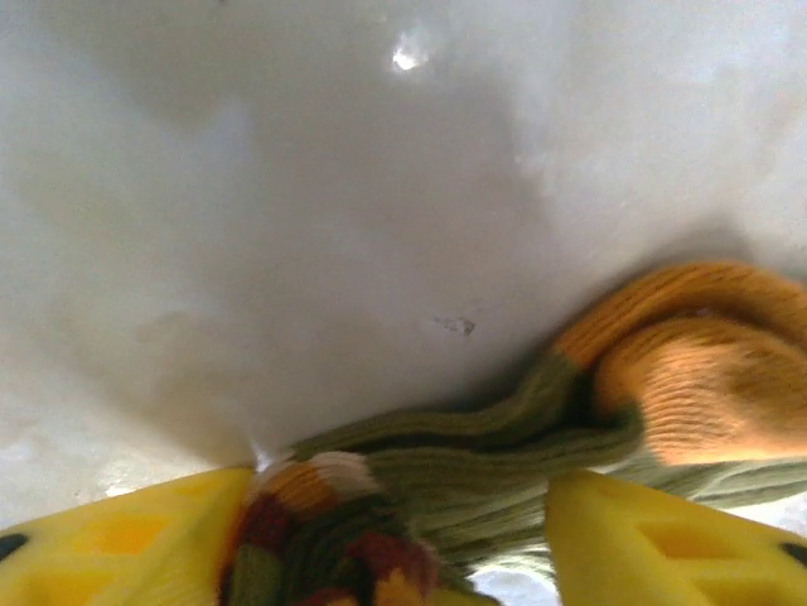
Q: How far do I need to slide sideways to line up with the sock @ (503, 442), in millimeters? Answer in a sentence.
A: To line the gripper up with the sock @ (503, 442), it needs to move 19 mm to the right.
